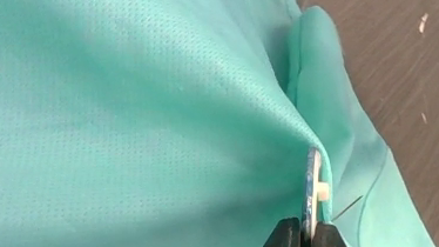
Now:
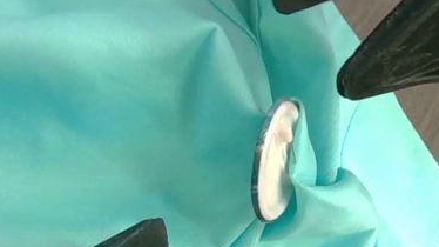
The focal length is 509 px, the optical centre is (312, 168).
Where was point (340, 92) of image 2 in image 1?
moved
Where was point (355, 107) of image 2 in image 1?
[370, 187]
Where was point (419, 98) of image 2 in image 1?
[424, 188]
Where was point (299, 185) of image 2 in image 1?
out of view
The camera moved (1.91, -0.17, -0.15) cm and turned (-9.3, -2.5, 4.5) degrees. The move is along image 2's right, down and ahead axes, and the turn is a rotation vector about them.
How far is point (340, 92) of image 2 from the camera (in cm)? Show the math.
Same point in image 1: it moved, so can't triangulate
Depth by eye: about 16.1 cm
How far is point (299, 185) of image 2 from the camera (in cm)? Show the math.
Same point in image 1: out of view, so can't triangulate
Depth by eye: about 18.0 cm
